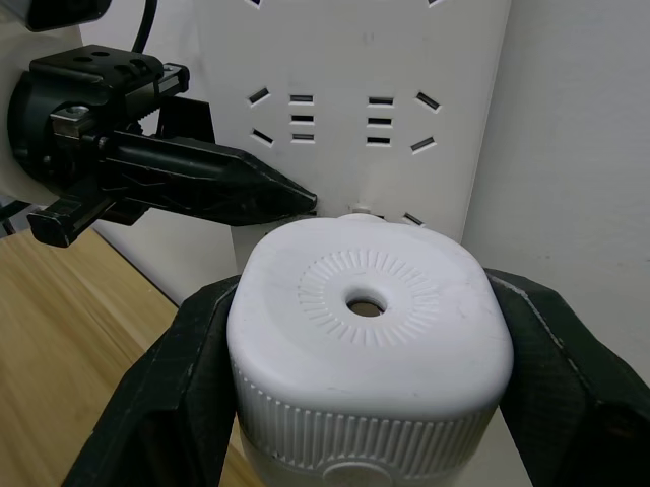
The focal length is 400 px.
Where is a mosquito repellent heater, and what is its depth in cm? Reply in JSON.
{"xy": [368, 344], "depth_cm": 7.1}
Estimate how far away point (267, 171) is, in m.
0.133
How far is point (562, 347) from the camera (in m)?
0.064
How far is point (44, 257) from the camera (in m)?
0.482
